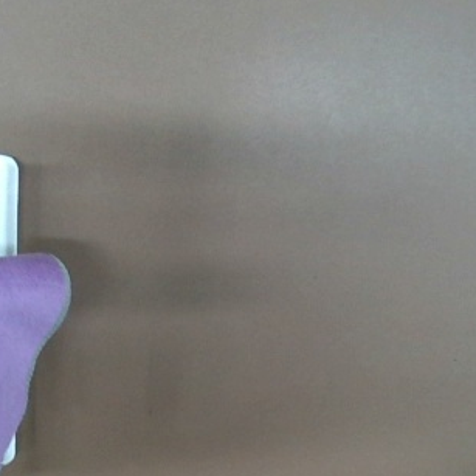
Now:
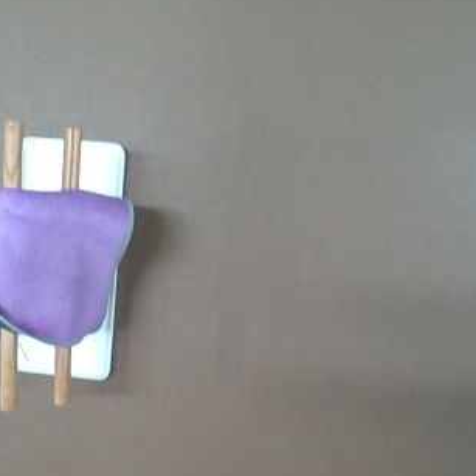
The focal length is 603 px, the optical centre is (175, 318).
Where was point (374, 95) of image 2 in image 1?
[327, 92]
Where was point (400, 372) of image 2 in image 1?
[338, 396]
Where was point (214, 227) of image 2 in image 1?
[142, 259]
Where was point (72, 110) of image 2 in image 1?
out of view
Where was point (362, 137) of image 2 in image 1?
[312, 143]
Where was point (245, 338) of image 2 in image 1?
[181, 385]
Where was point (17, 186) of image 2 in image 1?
out of view
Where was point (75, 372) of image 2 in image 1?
out of view
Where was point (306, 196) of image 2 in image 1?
[250, 215]
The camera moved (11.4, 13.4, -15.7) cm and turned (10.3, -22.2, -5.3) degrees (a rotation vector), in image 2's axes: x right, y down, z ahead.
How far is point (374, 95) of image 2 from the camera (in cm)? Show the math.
Match in image 1: (327, 92)
Lens distortion: small
Without the rotation = (327, 92) rotated by (-10.3, 22.2, 5.3) degrees = (622, 206)
Shift in x = 622 - 374 = 248 px
Pixels from centre = 622 - 175 = 447 px
Depth = (focal length · move right - pixels from centre · move ahead) / shift = (603 · 11.4 - 447 · (-15.7)) / 248 = (6874.2 - (-7017.9)) / 248 = 13892.1 / 248 = 56.0 cm
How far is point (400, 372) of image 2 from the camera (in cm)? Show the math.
Match in image 1: (338, 396)
Lens distortion: small
Without the rotation = (338, 396) rotated by (-10.3, 22.2, 5.3) degrees = (635, 574)
Shift in x = 635 - 400 = 235 px
Pixels from centre = 635 - 175 = 460 px
Depth = (focal length · move right - pixels from centre · move ahead) / shift = (603 · 11.4 - 460 · (-15.7)) / 235 = (6874.2 - (-7222)) / 235 = 14096.2 / 235 = 60.0 cm
